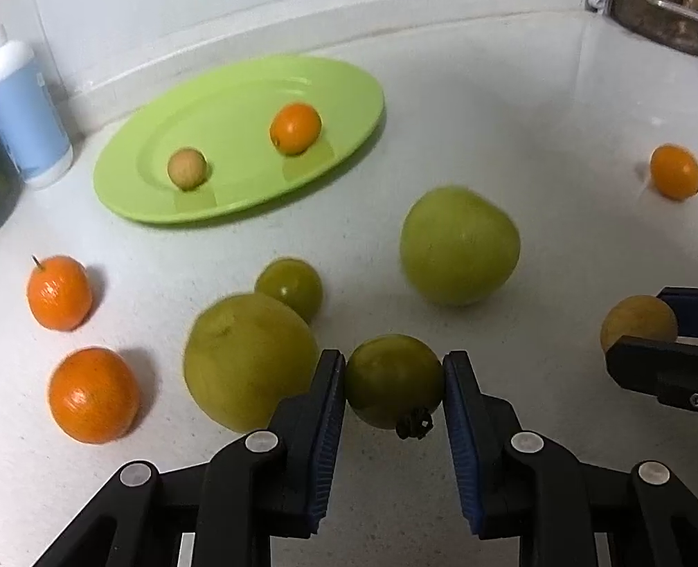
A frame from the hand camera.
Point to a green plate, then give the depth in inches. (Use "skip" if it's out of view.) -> (233,109), 13 in
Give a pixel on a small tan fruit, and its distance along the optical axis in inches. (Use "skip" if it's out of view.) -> (186,167), 10 in
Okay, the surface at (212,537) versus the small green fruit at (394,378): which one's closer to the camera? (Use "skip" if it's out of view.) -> the surface at (212,537)
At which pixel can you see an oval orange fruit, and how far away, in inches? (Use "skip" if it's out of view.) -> (675,172), 8 in
